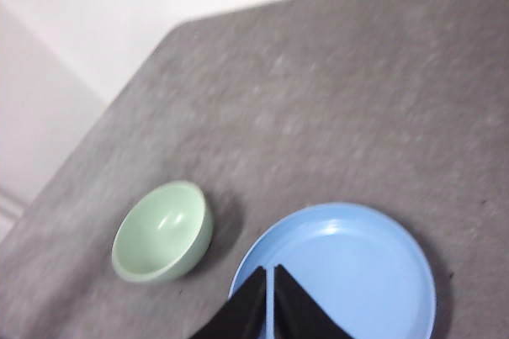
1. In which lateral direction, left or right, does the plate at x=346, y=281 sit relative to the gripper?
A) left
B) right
B)
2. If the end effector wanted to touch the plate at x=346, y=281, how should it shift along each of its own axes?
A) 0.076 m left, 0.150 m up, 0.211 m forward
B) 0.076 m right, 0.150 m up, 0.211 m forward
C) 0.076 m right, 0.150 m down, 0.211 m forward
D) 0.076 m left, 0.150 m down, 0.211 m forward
C)
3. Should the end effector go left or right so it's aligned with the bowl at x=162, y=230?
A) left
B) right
A)
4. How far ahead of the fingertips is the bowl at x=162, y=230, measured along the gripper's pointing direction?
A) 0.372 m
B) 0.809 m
A)
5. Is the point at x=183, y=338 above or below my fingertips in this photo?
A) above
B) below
B)
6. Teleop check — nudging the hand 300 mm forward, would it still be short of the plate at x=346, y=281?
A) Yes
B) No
B)
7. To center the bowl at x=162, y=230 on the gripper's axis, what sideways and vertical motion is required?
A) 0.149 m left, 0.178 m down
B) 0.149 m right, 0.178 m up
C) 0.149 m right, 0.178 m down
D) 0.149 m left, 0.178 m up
A)
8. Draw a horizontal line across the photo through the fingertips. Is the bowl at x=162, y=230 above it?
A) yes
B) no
A)
